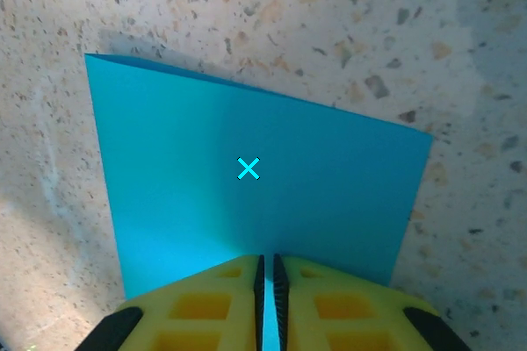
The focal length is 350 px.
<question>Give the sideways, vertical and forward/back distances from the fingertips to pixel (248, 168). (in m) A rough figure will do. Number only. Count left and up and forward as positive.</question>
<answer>0.01, 0.03, 0.00</answer>
